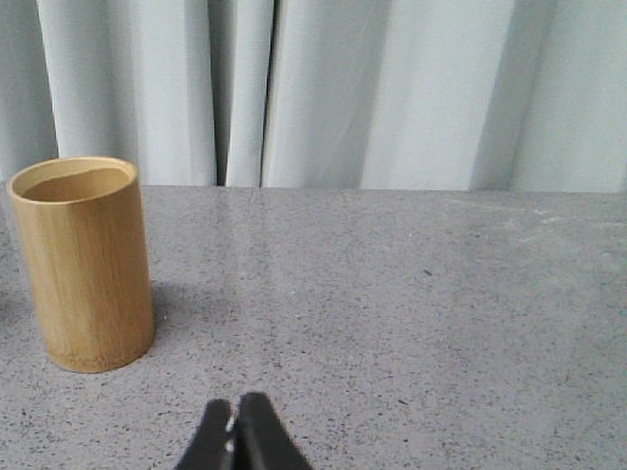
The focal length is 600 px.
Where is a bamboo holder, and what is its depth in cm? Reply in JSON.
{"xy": [76, 206], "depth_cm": 34.8}
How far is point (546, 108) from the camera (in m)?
0.66
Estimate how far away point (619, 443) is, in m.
0.35
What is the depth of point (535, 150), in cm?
68.6
